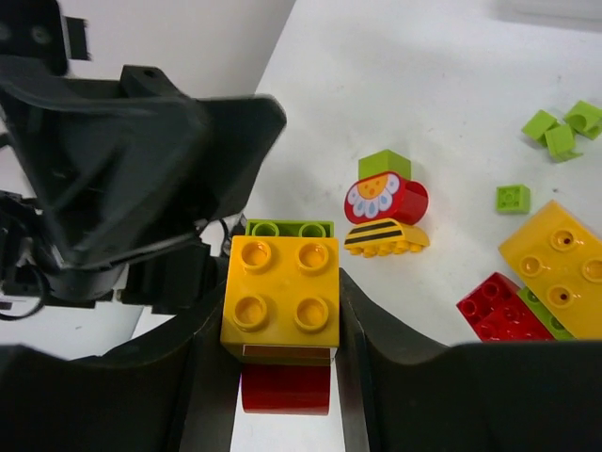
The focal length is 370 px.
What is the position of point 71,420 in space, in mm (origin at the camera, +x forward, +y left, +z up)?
(41, 26, -21)

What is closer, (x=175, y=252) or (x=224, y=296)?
(x=224, y=296)

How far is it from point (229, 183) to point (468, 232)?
0.593ft

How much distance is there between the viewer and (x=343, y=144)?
389mm

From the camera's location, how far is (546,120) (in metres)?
0.220

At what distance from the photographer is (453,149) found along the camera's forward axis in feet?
0.934

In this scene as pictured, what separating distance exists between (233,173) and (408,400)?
129 millimetres

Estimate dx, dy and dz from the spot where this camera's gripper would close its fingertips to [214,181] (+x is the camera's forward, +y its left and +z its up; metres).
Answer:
(0.020, 0.035, 0.041)

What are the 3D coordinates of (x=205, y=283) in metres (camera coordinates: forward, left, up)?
(0.398, 0.104, -0.059)

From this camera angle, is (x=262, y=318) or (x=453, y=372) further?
(x=262, y=318)

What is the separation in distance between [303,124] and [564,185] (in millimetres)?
301

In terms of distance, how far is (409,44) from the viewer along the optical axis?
0.341m

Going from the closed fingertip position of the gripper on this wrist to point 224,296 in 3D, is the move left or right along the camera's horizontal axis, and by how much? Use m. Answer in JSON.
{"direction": "left", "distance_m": 0.018}

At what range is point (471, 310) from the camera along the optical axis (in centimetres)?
21.3

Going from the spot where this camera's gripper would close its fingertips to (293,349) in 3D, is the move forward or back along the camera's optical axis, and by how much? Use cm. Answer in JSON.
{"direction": "back", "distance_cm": 4.5}

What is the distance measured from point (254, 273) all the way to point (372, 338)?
4.3cm

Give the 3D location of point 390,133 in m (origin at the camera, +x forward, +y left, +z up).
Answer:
(0.340, -0.081, 0.087)

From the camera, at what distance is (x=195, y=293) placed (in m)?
0.379

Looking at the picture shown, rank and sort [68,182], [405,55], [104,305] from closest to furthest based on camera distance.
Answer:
[68,182]
[405,55]
[104,305]

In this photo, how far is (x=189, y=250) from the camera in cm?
38.2

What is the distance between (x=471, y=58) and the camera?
28.6 centimetres

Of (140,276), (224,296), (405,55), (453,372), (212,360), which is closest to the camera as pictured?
(453,372)

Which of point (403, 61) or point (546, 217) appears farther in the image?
point (403, 61)

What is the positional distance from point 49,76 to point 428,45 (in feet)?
0.946

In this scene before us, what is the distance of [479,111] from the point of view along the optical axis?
27.3cm

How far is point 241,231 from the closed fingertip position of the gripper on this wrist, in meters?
0.388

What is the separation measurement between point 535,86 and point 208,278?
1.115 ft
